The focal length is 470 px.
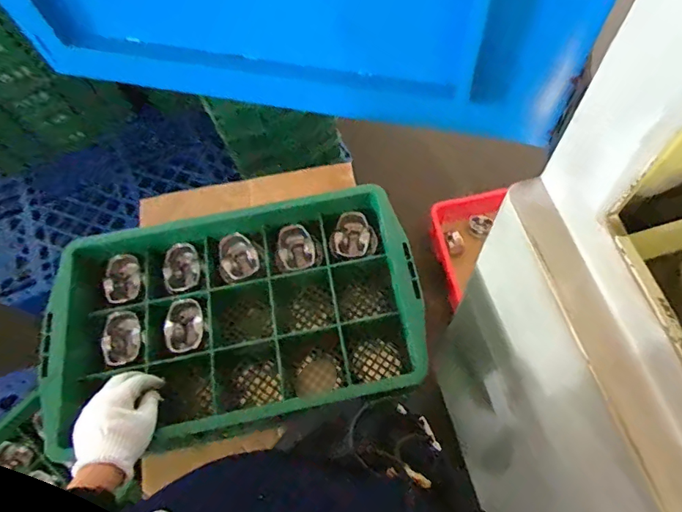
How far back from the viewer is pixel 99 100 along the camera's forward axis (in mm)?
1555

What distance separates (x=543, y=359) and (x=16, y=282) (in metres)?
1.575

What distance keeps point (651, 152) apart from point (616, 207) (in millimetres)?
77

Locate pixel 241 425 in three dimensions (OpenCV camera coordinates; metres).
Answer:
(-0.123, 0.212, 0.608)

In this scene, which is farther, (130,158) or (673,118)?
(130,158)

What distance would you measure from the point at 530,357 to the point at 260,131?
942 millimetres

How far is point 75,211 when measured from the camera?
1.637 metres

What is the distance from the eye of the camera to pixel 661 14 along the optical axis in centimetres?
31.5

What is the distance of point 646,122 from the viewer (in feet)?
1.161

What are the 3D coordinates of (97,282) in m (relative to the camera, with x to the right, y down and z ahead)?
(-0.367, 0.041, 0.757)

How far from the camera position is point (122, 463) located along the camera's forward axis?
22.61 inches

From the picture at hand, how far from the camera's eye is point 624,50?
1.177ft

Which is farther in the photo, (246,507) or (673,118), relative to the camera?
(246,507)

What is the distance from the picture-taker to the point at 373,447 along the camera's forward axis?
1.965ft

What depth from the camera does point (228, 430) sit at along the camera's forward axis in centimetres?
60.6

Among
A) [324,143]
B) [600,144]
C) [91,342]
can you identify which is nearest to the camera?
[600,144]

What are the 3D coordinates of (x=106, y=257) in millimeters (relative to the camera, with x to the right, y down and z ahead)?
(-355, 2, 762)

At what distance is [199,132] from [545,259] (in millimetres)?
1370

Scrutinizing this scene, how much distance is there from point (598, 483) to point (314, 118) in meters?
1.127

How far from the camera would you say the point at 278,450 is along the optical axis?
59.6 cm

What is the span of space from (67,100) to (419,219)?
1.239 m

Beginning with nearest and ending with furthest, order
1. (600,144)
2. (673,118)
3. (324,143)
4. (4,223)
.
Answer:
1. (673,118)
2. (600,144)
3. (324,143)
4. (4,223)
